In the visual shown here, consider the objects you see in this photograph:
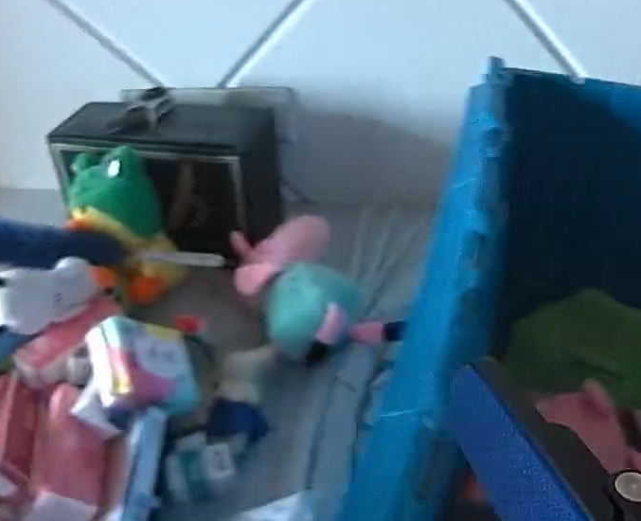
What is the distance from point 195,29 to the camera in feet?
2.34

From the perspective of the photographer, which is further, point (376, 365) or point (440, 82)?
point (440, 82)

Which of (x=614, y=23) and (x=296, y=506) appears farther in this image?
(x=614, y=23)

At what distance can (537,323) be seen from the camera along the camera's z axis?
535mm

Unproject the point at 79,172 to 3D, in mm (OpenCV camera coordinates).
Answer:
(-251, -89, 566)

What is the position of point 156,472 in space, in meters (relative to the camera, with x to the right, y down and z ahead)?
(-0.121, 0.169, 0.423)

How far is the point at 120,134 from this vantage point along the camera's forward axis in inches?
23.25

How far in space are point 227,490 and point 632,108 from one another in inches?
17.59

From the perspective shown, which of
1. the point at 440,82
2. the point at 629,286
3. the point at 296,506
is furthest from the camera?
the point at 440,82

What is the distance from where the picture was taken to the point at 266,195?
2.157ft

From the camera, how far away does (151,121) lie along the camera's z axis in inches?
24.16

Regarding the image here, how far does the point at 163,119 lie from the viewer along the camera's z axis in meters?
0.62

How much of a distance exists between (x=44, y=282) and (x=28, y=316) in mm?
34

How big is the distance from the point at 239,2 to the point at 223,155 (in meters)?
0.25

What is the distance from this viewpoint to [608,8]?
61.2 centimetres

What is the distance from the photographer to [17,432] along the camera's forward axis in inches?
15.32

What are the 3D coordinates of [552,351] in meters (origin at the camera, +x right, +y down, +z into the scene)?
(0.222, 0.090, 0.519)

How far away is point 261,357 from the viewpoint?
1.688 ft

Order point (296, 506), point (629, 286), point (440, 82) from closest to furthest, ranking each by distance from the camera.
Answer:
point (296, 506) < point (629, 286) < point (440, 82)

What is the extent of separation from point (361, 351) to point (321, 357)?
0.04 metres

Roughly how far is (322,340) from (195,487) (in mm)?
170

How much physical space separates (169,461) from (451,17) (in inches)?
22.88

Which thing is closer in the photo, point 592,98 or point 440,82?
point 592,98
